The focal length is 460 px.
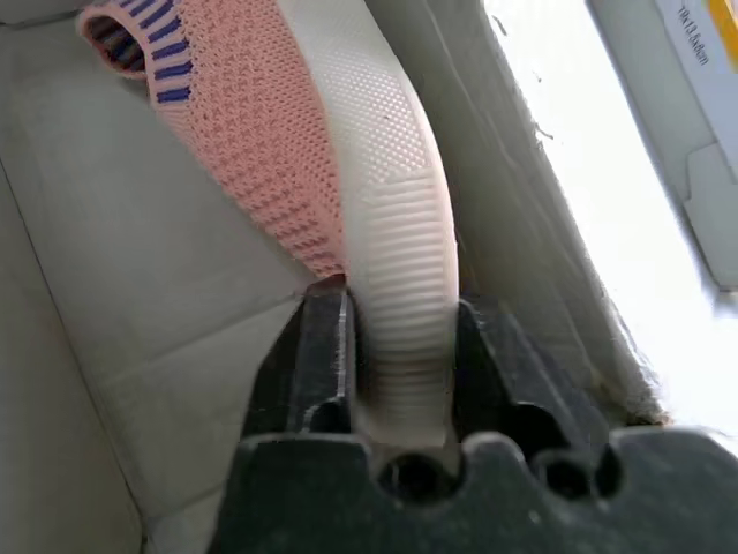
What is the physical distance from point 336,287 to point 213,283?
81mm

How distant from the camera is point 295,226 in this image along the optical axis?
12.5cm

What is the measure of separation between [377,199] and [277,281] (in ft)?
0.273

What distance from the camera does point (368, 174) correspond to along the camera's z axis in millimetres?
81

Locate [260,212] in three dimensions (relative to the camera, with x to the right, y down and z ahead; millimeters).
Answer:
(-30, -18, 132)

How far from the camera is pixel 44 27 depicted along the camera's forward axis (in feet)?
0.509

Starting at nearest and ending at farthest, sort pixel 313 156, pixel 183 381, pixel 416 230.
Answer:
pixel 416 230, pixel 313 156, pixel 183 381

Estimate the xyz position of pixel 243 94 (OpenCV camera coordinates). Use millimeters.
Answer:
(-30, -46, 113)

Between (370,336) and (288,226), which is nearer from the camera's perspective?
(370,336)

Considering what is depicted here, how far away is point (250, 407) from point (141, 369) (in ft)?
0.329

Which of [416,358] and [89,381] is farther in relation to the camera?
[89,381]

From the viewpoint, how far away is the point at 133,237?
151 mm

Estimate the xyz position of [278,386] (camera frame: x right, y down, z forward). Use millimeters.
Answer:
(-12, 15, 64)

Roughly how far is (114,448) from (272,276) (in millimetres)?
72

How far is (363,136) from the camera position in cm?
8.2

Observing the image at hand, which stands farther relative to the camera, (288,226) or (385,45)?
(288,226)

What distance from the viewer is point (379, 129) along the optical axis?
8.2 centimetres

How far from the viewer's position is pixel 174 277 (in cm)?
15.1

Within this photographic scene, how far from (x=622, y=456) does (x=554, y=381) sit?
13mm

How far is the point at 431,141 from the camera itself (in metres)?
0.081

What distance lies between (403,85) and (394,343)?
0.155 ft

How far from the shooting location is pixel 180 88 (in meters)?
0.122

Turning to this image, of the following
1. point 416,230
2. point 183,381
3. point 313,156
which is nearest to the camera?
point 416,230
